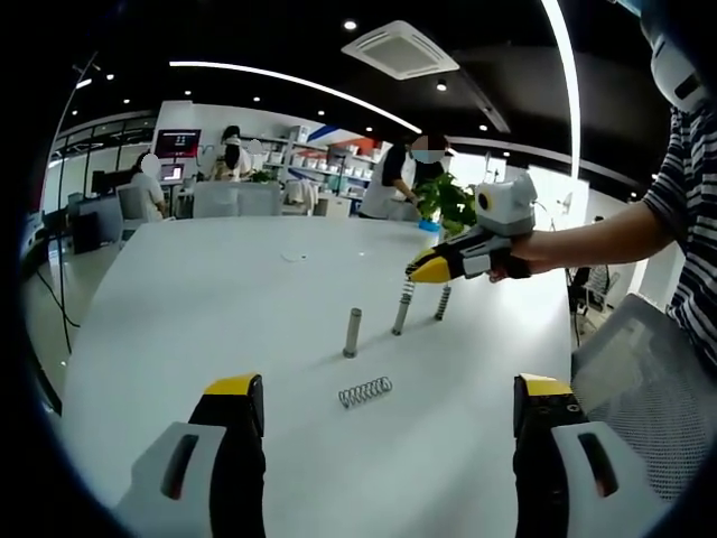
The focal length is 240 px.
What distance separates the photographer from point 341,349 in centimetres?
26.7

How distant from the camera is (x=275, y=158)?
3.829m

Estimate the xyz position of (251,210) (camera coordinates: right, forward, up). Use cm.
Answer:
(-62.4, 99.5, 31.6)

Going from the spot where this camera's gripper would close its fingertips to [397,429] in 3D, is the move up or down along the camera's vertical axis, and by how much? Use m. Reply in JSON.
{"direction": "down", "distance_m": 0.075}

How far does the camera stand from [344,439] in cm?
15.5

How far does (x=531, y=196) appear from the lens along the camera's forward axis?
229 millimetres

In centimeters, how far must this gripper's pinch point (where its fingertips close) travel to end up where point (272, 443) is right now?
11.1

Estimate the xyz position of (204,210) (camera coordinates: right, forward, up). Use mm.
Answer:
(-819, 848, 304)

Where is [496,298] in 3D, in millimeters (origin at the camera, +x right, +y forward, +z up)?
(292, 542, -58)

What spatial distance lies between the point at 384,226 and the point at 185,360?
1.190m

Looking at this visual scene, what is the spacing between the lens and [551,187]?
332.4 cm

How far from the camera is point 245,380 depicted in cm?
8.6

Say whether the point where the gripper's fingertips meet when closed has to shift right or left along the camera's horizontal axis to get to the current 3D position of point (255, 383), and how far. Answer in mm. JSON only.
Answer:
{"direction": "left", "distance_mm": 59}

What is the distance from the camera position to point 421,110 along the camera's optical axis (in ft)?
11.760

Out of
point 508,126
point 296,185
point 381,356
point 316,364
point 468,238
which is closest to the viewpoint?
point 316,364

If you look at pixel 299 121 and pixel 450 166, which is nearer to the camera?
pixel 299 121

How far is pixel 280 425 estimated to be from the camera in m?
0.151

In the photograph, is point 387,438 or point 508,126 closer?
point 387,438

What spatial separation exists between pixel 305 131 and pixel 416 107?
2293mm

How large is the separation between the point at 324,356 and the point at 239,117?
5.146 m

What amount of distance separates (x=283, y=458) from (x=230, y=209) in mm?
1121

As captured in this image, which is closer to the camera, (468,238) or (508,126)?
(468,238)

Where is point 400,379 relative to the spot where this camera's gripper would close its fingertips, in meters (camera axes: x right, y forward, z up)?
(0.018, 0.123, -0.054)

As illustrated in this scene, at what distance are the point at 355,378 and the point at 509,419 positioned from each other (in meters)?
0.174

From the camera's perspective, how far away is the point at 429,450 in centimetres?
15.6

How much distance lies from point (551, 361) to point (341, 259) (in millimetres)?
513

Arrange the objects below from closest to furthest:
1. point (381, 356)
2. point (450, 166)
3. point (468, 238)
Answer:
point (381, 356)
point (468, 238)
point (450, 166)
